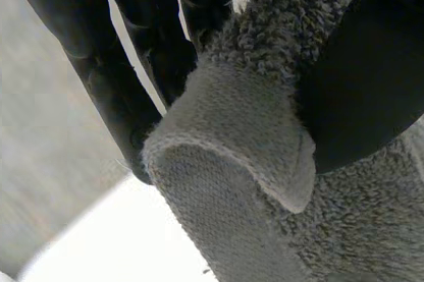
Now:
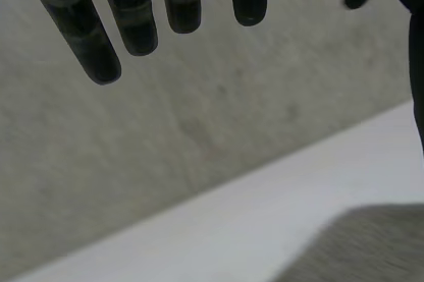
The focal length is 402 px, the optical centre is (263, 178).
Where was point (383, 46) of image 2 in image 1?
out of view
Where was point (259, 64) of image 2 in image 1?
out of view
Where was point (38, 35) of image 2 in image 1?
out of view
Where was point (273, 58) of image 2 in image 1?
out of view
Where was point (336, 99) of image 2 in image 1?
out of view
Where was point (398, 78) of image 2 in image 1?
out of view
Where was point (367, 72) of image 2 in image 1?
out of view
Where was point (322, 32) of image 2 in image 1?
out of view
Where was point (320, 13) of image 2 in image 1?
out of view
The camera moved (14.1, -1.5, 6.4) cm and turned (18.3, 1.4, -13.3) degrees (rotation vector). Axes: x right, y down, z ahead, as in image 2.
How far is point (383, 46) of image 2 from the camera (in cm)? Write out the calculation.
In image 1: out of view, so can't triangulate
Depth ≈ 79.7 cm
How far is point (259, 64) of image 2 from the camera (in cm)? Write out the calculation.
In image 1: out of view, so can't triangulate
Depth ≈ 68.8 cm
